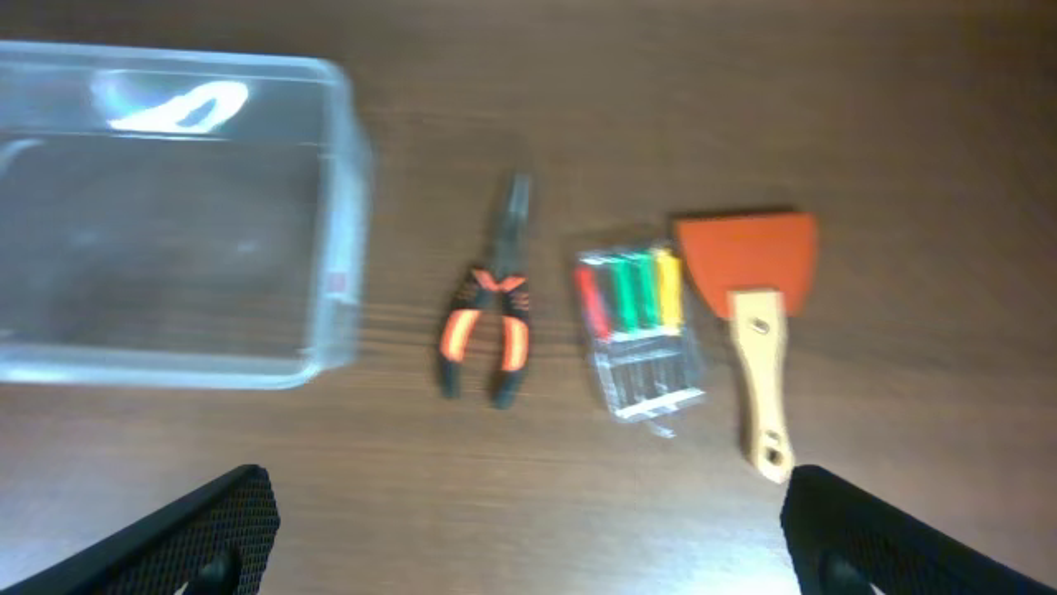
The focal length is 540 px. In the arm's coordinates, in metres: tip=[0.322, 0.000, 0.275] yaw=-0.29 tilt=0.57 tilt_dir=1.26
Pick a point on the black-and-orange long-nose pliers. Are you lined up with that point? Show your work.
Black-and-orange long-nose pliers: pixel (492, 280)
Spot straight below the gripper: (518, 401)
Error right in the picture ≈ -0.019 m
Error up in the picture ≈ 0.086 m
Picture right, in the arm's axes = (cos(yaw), sin(yaw)) = (cos(-0.29), sin(-0.29)) = (0.958, -0.286)
Picture up, in the arm's axes = (-sin(yaw), cos(yaw)) = (0.286, 0.958)
Move = error right × picture right + error up × picture up = -0.019 × (0.958, -0.286) + 0.086 × (0.286, 0.958) = (0.006, 0.088) m
Goal = tip + move = (0.322, 0.000) + (0.006, 0.088) = (0.328, 0.088) m
Length of the move = √(0.006² + 0.088²) = 0.088 m
Lined up (within 0.02 m)? 0.088 ≥ 0.02, so no
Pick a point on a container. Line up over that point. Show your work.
Container: pixel (185, 156)
Spot straight below the gripper: (518, 401)
Error right in the picture ≈ -0.251 m
Error up in the picture ≈ 0.178 m
Picture right, in the arm's axes = (cos(yaw), sin(yaw)) = (cos(-0.29), sin(-0.29)) = (0.958, -0.286)
Picture up, in the arm's axes = (-sin(yaw), cos(yaw)) = (0.286, 0.958)
Move = error right × picture right + error up × picture up = -0.251 × (0.958, -0.286) + 0.178 × (0.286, 0.958) = (-0.190, 0.242) m
Goal = tip + move = (0.322, 0.000) + (-0.190, 0.242) = (0.132, 0.242) m
Length of the move = √((-0.190)² + 0.242²) = 0.308 m
Lined up to begin with (within 0.02 m)? 0.308 ≥ 0.02, so no
